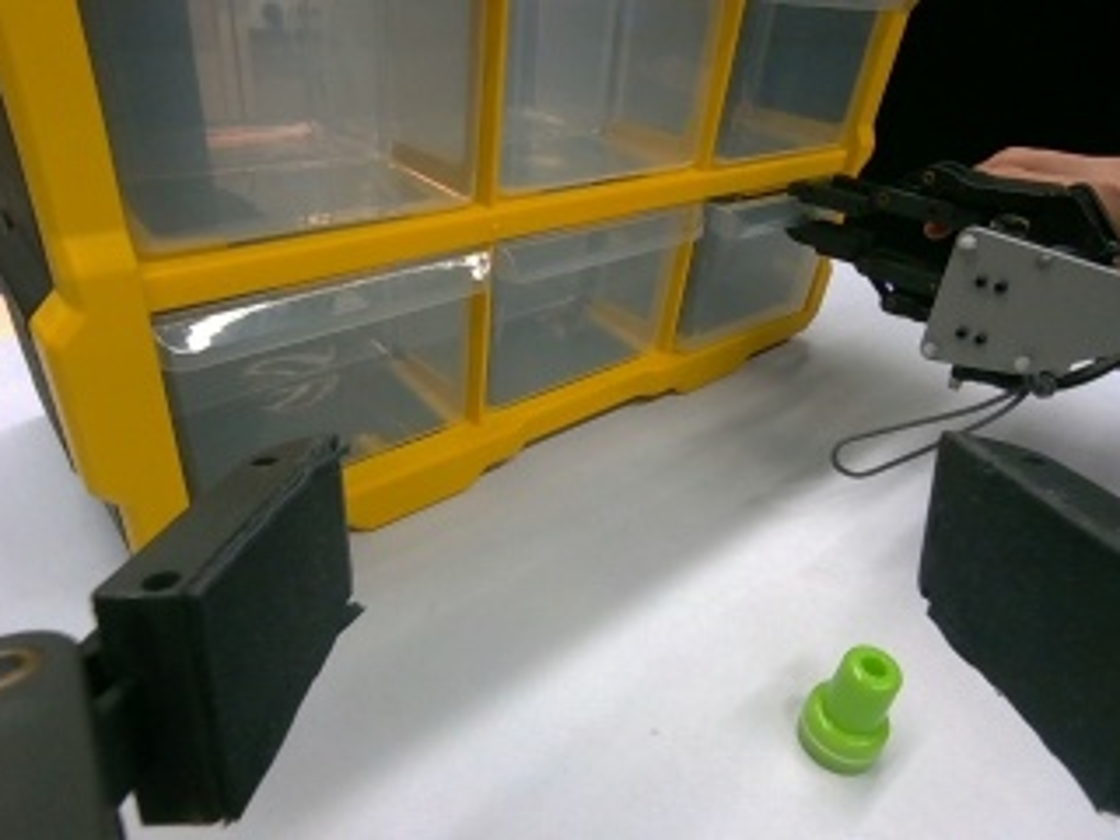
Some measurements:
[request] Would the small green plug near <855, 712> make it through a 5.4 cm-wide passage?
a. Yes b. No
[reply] a
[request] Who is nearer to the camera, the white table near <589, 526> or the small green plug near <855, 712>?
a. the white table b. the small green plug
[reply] b
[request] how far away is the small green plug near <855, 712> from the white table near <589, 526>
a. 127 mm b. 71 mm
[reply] a
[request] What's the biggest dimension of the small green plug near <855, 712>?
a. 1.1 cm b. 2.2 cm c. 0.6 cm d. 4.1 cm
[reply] d
